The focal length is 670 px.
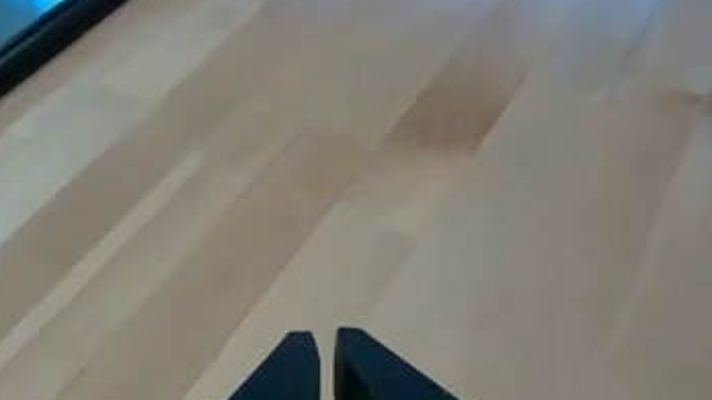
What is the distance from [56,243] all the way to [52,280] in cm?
2.5

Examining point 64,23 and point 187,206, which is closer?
point 187,206

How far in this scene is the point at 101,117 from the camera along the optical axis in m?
0.412

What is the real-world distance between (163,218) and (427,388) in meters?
0.295

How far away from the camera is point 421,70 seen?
0.449m

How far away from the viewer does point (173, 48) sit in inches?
18.31

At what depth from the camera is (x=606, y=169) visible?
0.387 m

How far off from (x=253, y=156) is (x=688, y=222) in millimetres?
228

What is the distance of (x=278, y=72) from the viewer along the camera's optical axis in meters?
0.446

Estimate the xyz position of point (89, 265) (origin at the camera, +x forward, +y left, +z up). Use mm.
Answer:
(329, 139, -34)

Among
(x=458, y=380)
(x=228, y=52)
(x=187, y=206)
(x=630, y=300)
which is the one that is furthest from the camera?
(x=228, y=52)

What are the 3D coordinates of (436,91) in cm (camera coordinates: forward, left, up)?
(43.4, -4.7, 6.7)

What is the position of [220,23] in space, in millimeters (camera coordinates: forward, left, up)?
(486, 100, 129)

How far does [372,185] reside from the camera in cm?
37.4

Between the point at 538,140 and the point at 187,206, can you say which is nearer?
the point at 187,206

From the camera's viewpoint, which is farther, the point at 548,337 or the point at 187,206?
the point at 187,206

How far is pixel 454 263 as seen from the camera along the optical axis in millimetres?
339

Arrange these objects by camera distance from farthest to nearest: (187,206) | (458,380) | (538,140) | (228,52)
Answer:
(228,52) → (538,140) → (187,206) → (458,380)

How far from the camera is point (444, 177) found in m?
0.381

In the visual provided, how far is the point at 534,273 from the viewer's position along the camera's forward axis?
335mm

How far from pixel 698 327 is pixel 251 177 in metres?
0.229

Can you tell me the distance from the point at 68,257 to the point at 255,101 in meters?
0.158

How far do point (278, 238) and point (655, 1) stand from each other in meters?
0.329
